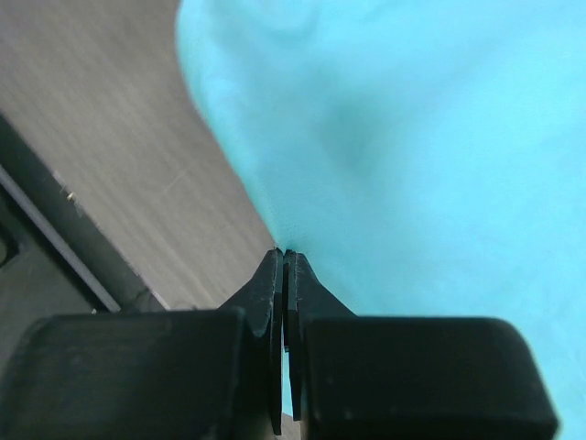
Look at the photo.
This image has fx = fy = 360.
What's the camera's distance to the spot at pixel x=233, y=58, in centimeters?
approx. 19 centimeters
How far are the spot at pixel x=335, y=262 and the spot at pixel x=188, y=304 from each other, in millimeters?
approx. 103 millimeters
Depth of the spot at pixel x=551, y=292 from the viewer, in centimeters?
approx. 22 centimeters
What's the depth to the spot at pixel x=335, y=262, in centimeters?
approx. 21 centimeters
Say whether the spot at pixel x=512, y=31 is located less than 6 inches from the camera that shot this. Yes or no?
no
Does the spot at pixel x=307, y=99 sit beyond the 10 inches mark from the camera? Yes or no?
no
